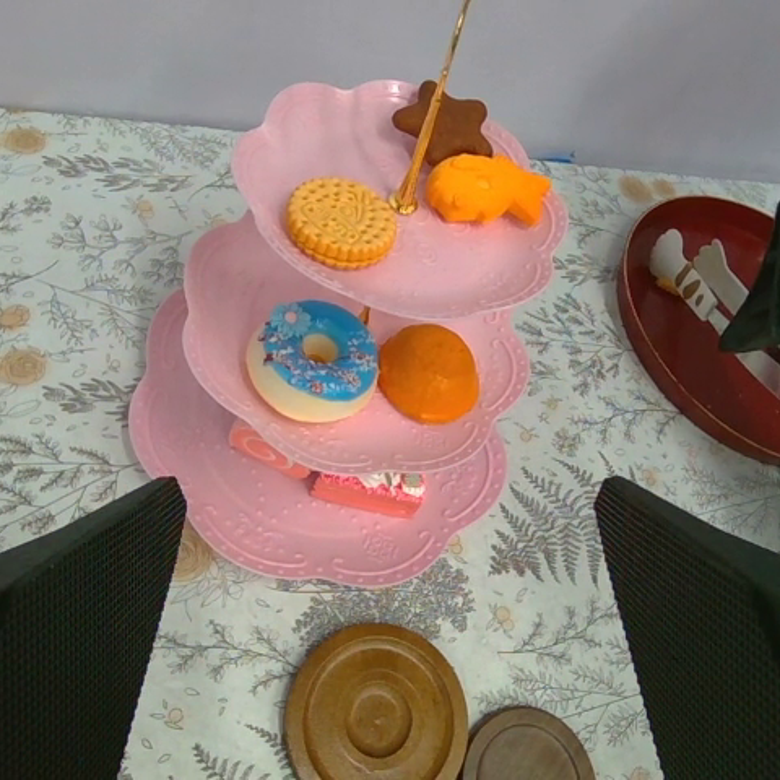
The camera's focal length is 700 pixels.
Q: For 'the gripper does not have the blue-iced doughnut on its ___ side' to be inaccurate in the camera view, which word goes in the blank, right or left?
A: left
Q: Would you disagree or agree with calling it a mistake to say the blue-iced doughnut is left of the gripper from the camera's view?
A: disagree
